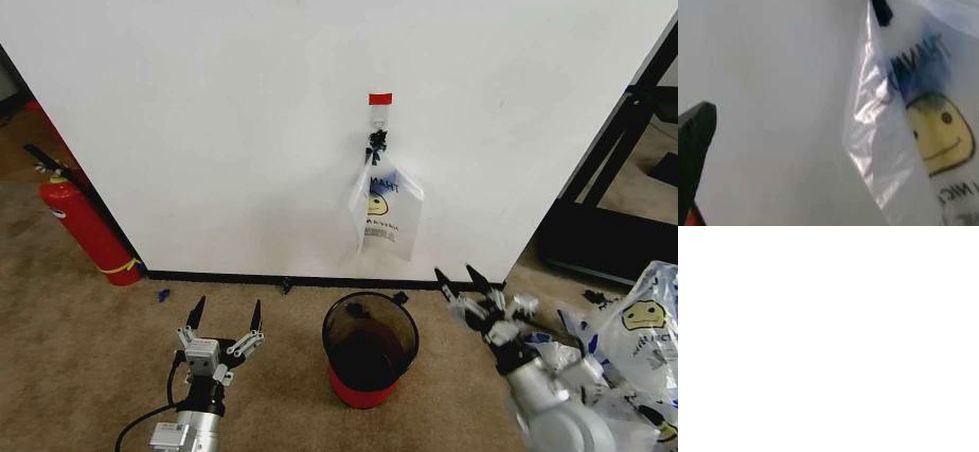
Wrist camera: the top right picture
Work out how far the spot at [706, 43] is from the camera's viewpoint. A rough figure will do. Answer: 67 cm
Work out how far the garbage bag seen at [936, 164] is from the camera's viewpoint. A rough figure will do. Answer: 45 cm
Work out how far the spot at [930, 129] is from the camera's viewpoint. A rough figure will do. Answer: 44 cm
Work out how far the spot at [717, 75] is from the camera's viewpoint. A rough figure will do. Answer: 68 cm
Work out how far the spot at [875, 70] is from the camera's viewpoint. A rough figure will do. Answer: 46 cm
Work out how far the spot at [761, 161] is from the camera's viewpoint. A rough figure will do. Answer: 69 cm
